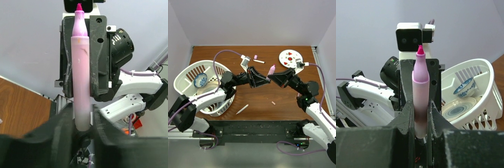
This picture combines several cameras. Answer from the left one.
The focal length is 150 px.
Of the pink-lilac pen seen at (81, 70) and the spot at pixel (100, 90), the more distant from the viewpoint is the spot at pixel (100, 90).
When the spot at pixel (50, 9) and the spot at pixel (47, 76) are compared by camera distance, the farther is the spot at pixel (47, 76).
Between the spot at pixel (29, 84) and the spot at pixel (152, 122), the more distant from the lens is the spot at pixel (152, 122).
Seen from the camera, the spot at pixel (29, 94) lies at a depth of 25.4 inches.
